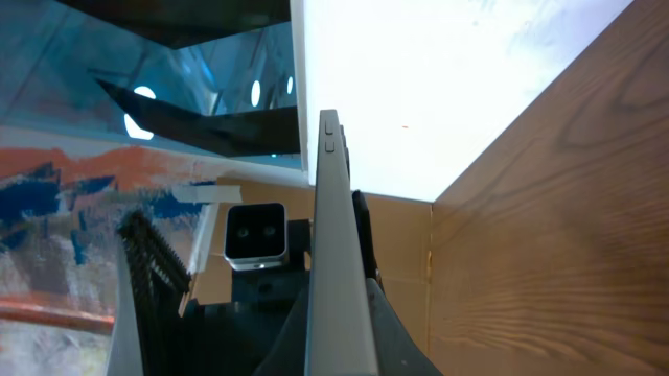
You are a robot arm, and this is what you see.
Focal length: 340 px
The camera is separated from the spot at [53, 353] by 0.737 m.
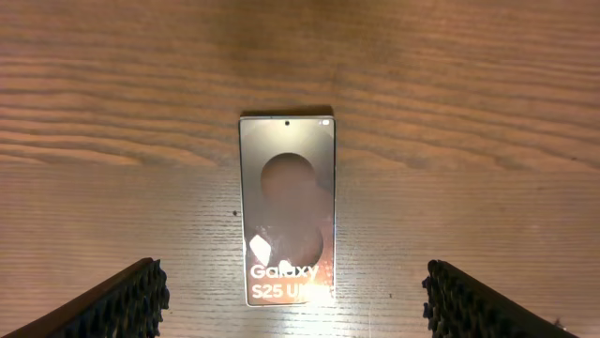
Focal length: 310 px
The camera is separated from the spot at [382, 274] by 0.273 m.
